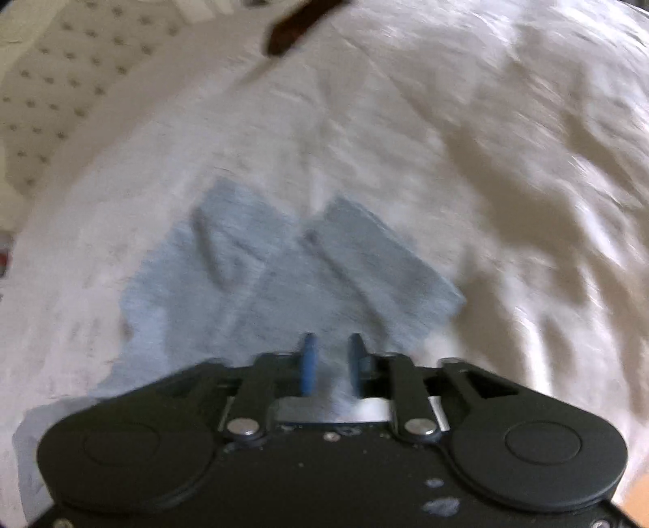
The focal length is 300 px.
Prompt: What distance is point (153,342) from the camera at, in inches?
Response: That's 10.5 in.

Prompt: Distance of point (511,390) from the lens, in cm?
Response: I'd estimate 6.8 cm.

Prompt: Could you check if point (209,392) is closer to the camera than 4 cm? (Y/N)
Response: N.

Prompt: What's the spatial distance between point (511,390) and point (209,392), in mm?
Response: It's about 82 mm.

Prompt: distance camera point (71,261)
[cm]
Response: The depth is 43.9 cm.

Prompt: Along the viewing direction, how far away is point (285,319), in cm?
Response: It's roughly 22.4 cm from the lens.

